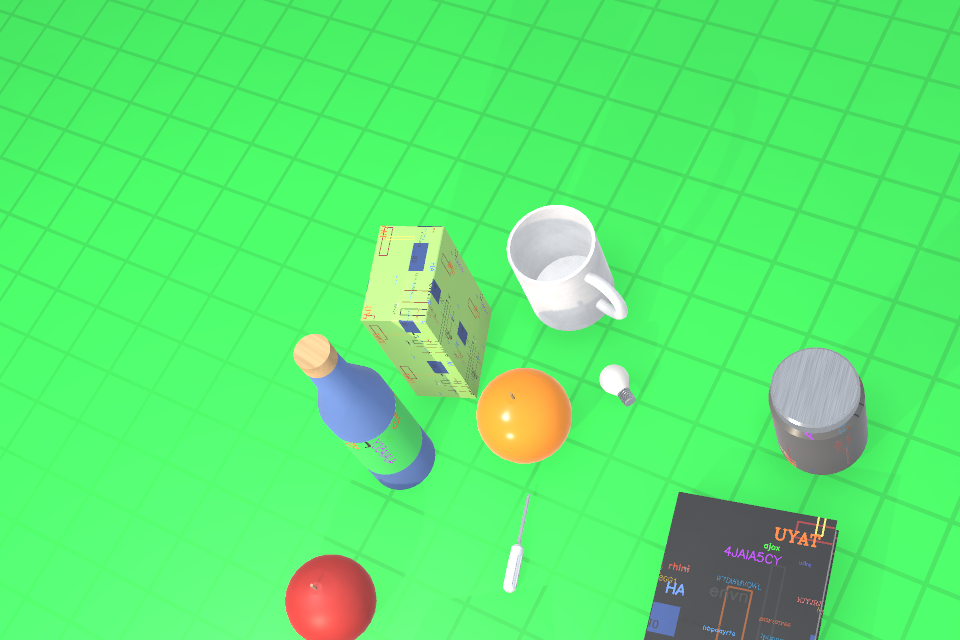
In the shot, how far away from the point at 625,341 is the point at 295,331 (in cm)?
32.4

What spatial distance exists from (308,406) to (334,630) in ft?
0.799

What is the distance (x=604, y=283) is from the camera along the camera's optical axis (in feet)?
4.136

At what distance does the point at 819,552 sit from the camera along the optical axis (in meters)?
1.165

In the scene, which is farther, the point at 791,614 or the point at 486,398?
the point at 486,398

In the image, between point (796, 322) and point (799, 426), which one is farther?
point (796, 322)

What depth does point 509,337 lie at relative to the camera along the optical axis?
1354 mm

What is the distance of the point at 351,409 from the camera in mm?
1178

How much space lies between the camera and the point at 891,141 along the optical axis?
1340mm

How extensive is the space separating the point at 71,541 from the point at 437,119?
544 millimetres

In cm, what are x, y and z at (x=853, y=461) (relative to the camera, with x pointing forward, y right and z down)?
(120.6, 30.7, 11.6)

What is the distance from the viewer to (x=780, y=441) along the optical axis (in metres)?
1.202

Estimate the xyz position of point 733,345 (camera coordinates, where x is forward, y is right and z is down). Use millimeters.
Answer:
(1292, 223, 22)

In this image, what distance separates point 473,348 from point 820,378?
323 mm

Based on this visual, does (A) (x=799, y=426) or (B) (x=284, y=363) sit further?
(B) (x=284, y=363)

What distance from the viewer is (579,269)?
125.9cm

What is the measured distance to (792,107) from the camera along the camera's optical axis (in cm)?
138.3
